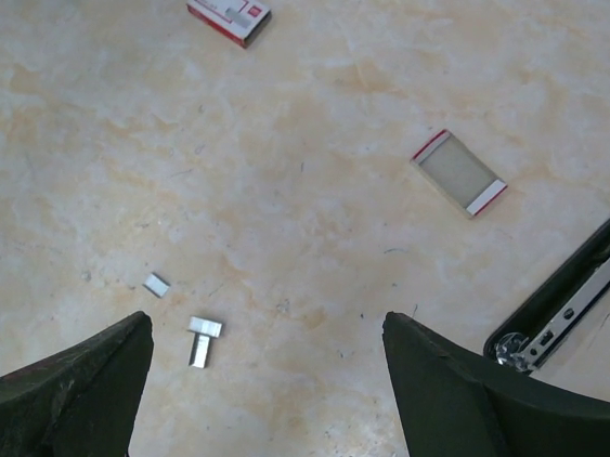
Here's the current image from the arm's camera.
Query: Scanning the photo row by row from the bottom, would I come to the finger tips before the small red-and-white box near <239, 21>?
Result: Yes
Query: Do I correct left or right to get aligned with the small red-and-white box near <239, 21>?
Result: Left
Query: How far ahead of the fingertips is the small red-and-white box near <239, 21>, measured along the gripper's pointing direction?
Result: 31.9 centimeters
